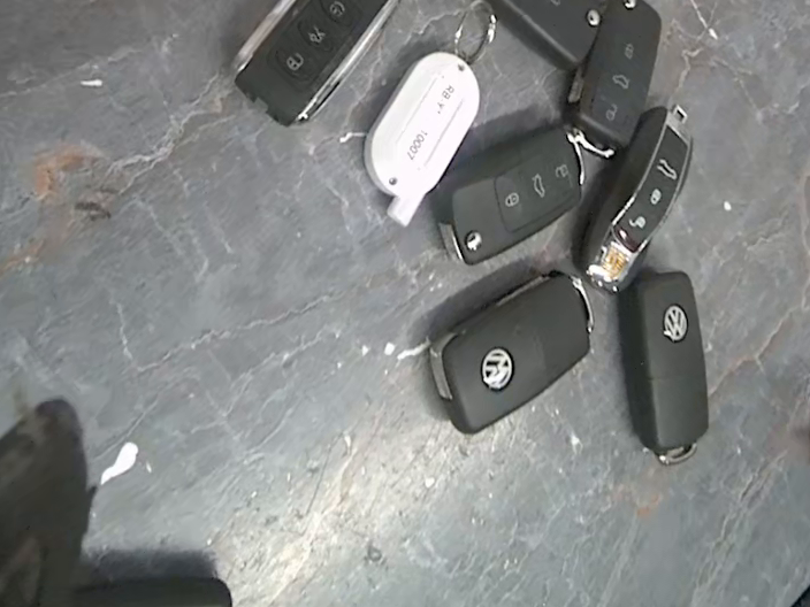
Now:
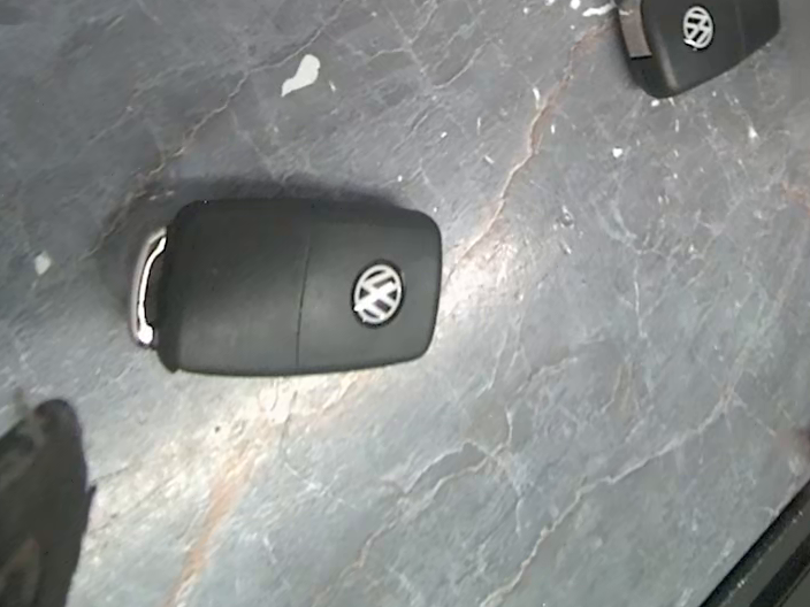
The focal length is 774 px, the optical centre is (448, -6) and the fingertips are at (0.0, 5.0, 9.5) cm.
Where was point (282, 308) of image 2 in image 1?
out of view
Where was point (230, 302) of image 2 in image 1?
out of view
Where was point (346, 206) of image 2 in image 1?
[149, 583]
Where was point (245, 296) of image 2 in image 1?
out of view
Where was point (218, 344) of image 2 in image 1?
out of view
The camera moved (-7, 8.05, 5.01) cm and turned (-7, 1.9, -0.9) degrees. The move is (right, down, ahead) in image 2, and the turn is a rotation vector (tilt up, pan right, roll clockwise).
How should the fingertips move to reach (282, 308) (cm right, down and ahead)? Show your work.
Match in image 1: out of view, so can't triangulate
Depth by eye: about 16.2 cm
Right of the camera: about -3.5 cm
Down from the camera: about 6.2 cm
Offset = (right, down, depth) - fingertips = (-3.5, 6.2, 16.2) - (0.0, 5.0, 9.5) = (-3.5, 1.2, 6.7) cm
Would closing now pinch that exact spot? no
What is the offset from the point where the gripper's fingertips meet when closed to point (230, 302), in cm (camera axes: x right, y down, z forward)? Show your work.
Match in image 1: out of view, so can't triangulate
Depth by eye: about 15.8 cm
Right of the camera: about -4.4 cm
Down from the camera: about 5.9 cm
Offset = (right, down, depth) - fingertips = (-4.4, 5.9, 15.8) - (0.0, 5.0, 9.5) = (-4.4, 0.9, 6.3) cm
Would closing now pinch that exact spot? no
